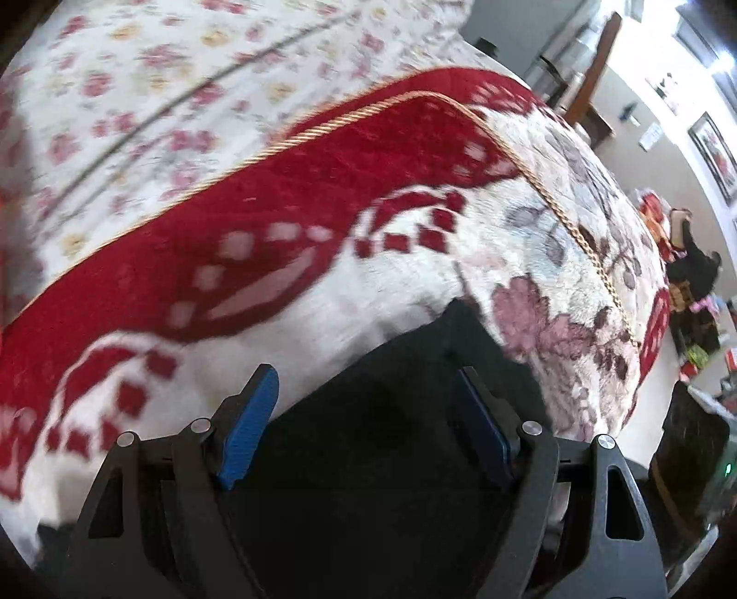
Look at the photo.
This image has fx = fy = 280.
Input: Is the point seen at [392, 442] located more distant from the camera compared to the blanket seen at [276, 239]? (Y/N)
Output: N
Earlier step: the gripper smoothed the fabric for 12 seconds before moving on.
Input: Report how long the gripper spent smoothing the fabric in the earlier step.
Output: The gripper smoothed the fabric for 12 seconds.
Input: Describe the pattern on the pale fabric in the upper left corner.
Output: It has small pink and yellowish flowers scattered over a white background.
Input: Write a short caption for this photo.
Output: Gripper over dark cloth on patterned bedding
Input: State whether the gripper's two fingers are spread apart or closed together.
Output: Spread apart
